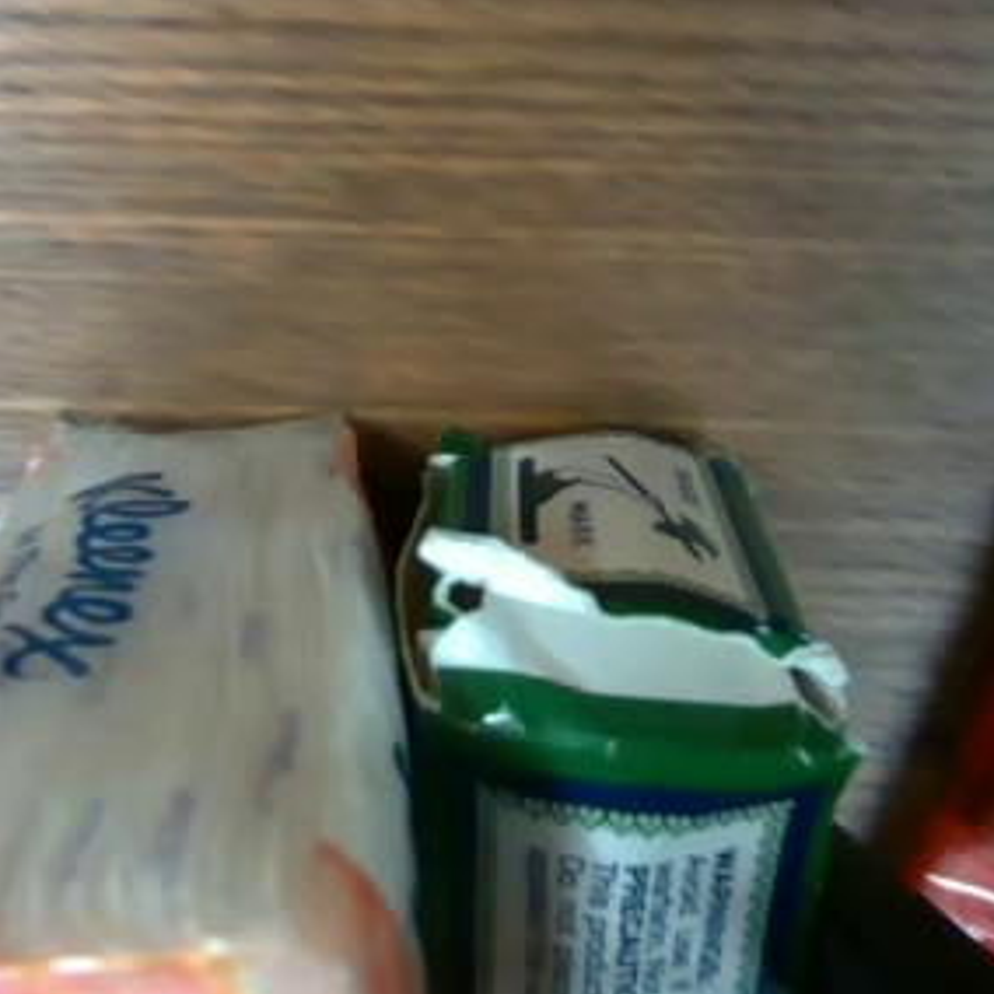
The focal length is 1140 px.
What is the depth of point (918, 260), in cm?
8.8
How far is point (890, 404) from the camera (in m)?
0.09
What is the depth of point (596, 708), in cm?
6.7
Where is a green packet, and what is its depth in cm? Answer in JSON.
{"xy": [638, 754], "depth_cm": 6.6}
